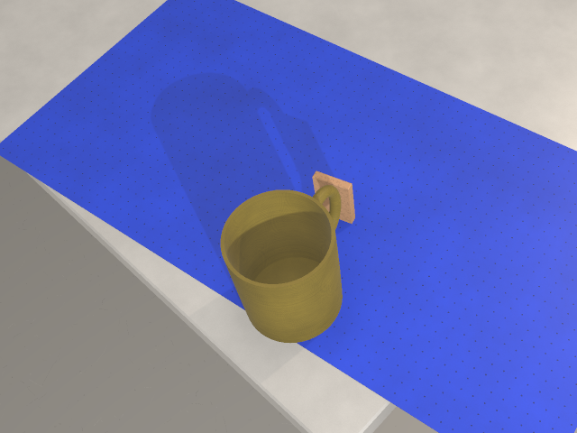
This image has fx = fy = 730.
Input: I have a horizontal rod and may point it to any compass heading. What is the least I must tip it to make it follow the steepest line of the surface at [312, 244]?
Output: ~89°
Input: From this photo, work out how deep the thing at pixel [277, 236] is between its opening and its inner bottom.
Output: ~9.8 cm
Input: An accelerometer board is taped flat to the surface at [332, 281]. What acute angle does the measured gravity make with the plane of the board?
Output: ~1°
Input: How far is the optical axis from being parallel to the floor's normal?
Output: ~35°
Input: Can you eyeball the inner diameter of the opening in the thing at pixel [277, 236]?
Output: ~8.2 cm
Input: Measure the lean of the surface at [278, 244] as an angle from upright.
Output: ~1°
